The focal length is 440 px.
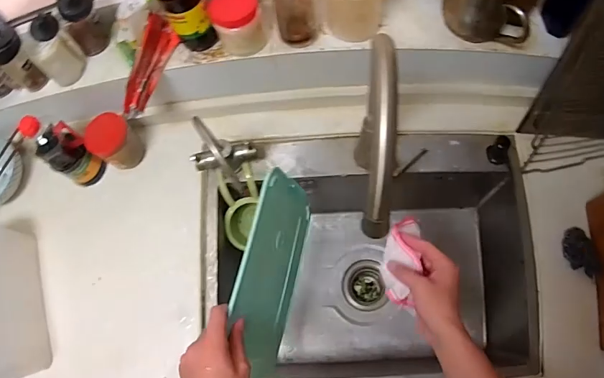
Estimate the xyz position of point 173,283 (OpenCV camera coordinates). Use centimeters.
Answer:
(-22.1, 16.0, 72.6)

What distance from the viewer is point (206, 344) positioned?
1.505 ft

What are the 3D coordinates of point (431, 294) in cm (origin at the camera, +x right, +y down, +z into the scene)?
(15.9, 12.3, 50.9)

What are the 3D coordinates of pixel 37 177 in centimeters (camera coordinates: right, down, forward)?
(-56.7, -4.4, 83.4)

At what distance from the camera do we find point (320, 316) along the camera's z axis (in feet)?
3.067

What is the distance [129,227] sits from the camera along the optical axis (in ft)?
2.519

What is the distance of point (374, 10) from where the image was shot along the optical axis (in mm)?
635

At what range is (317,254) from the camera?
957 mm

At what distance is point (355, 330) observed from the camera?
906 millimetres

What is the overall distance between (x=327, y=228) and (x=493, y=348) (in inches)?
17.64

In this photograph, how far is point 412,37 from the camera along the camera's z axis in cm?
68.9

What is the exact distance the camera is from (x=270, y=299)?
59.9 centimetres

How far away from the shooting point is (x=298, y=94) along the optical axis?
0.770 meters
